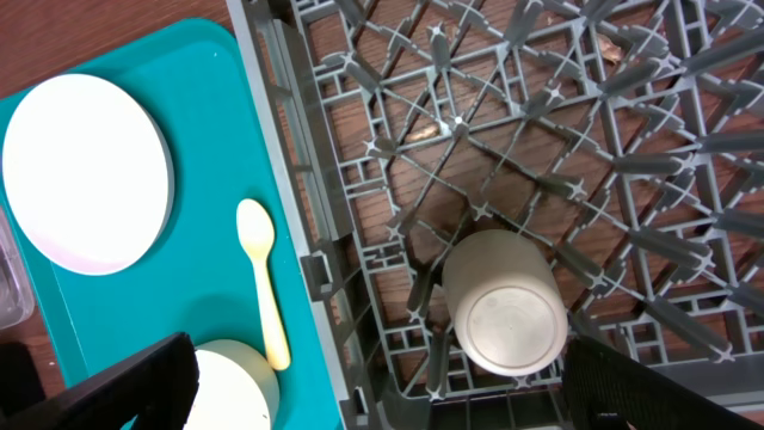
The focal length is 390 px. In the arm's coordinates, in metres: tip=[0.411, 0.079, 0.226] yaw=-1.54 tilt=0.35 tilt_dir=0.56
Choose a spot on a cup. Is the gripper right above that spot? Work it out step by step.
Cup: pixel (505, 305)
Going straight down, the gripper lands at: (429, 220)
Offset right in the image ≈ 0.045 m
Offset up in the image ≈ -0.024 m
Image right, in the arm's axes = (cos(yaw), sin(yaw)) = (cos(-1.54), sin(-1.54)) = (0.031, -1.000)
Image up, in the arm's axes = (-sin(yaw), cos(yaw)) = (1.000, 0.031)
Move = offset right × image right + offset up × image up = 0.045 × (0.031, -1.000) + (-0.024) × (1.000, 0.031) = (-0.023, -0.046) m
New position = tip + move = (0.411, 0.079) + (-0.023, -0.046) = (0.388, 0.033) m
Distance to move = √((-0.023)² + (-0.046)²) = 0.051 m
Lined up (within 0.02 m)? 0.051 ≥ 0.02, so no
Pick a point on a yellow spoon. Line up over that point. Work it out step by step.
Yellow spoon: pixel (253, 220)
Going straight down, the gripper lands at: (429, 220)
Offset right in the image ≈ -0.152 m
Offset up in the image ≈ -0.004 m
Image right, in the arm's axes = (cos(yaw), sin(yaw)) = (cos(-1.54), sin(-1.54)) = (0.031, -1.000)
Image up, in the arm's axes = (-sin(yaw), cos(yaw)) = (1.000, 0.031)
Move = offset right × image right + offset up × image up = -0.152 × (0.031, -1.000) + (-0.004) × (1.000, 0.031) = (-0.009, 0.152) m
New position = tip + move = (0.411, 0.079) + (-0.009, 0.152) = (0.402, 0.231) m
Distance to move = √((-0.009)² + 0.152²) = 0.152 m
Already lined up (within 0.02 m)? 0.152 ≥ 0.02, so no
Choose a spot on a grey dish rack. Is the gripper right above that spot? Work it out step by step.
Grey dish rack: pixel (694, 40)
Going straight down, the gripper lands at: (429, 220)
Offset right in the image ≈ 0.173 m
Offset up in the image ≈ 0.130 m
Image right, in the arm's axes = (cos(yaw), sin(yaw)) = (cos(-1.54), sin(-1.54)) = (0.031, -1.000)
Image up, in the arm's axes = (-sin(yaw), cos(yaw)) = (1.000, 0.031)
Move = offset right × image right + offset up × image up = 0.173 × (0.031, -1.000) + 0.130 × (1.000, 0.031) = (0.135, -0.169) m
New position = tip + move = (0.411, 0.079) + (0.135, -0.169) = (0.546, -0.090) m
Distance to move = √(0.135² + (-0.169)²) = 0.216 m
Lined up (within 0.02 m)? 0.216 ≥ 0.02, so no
